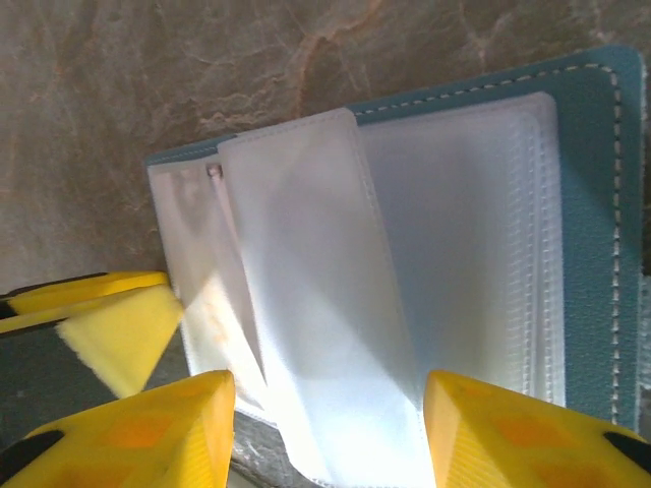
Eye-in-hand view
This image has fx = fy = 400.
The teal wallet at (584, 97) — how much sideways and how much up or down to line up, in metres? 0.046 m to the right; 0.065 m up
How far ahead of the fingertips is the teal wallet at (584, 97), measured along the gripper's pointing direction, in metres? around 0.007 m
